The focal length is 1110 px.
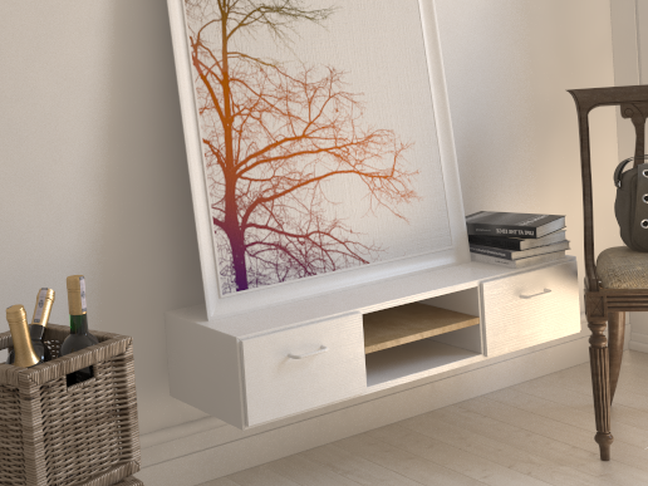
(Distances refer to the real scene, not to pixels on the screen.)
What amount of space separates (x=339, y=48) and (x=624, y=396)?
134 centimetres

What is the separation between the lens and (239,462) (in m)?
2.93

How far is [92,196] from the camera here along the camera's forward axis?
260 centimetres

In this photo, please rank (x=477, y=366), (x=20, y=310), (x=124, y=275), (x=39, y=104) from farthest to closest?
1. (x=477, y=366)
2. (x=124, y=275)
3. (x=39, y=104)
4. (x=20, y=310)

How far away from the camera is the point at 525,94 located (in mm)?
3451

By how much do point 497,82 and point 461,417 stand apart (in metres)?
0.98

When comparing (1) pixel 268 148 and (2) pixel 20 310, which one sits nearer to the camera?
(2) pixel 20 310

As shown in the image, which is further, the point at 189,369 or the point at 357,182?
the point at 357,182

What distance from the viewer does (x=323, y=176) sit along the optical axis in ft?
9.37

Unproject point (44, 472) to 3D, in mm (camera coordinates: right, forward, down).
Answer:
(-503, 2023, 411)

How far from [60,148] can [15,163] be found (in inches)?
4.6

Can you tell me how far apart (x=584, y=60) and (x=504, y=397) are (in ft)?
3.57

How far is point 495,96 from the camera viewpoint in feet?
11.1

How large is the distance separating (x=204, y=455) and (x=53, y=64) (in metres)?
1.05

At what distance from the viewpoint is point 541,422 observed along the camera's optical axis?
3.20 metres

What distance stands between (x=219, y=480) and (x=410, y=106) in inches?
43.2

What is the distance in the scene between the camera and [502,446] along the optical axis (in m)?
3.04

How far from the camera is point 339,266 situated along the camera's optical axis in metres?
2.89

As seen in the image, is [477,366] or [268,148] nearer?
[268,148]

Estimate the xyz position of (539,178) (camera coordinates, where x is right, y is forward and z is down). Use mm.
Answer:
(662, 3523, -203)

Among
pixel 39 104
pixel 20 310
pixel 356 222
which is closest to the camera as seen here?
pixel 20 310

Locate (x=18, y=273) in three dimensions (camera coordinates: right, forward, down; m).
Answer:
(-0.70, 2.51, 0.07)

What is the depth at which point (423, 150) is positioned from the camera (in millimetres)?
3061
